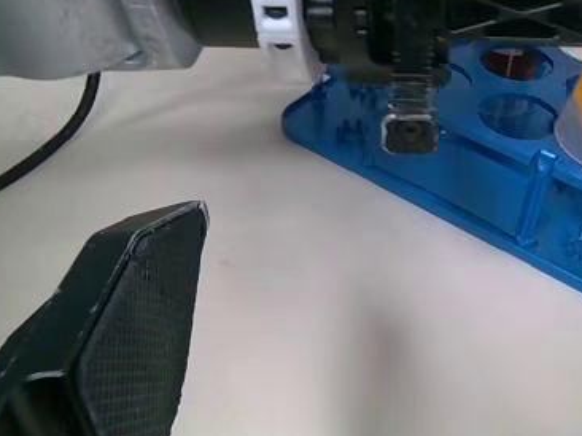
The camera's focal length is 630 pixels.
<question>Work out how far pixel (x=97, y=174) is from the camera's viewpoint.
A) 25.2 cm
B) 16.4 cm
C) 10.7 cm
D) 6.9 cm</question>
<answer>A</answer>
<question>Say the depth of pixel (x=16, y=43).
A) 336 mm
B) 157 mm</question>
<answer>B</answer>
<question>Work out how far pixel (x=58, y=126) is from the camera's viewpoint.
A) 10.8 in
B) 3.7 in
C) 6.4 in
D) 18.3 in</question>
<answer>A</answer>
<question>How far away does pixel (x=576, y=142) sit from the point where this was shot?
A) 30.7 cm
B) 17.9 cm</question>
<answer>B</answer>
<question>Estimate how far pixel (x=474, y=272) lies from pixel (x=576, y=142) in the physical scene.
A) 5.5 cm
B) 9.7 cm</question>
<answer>A</answer>
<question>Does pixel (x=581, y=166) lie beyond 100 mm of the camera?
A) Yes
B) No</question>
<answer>A</answer>
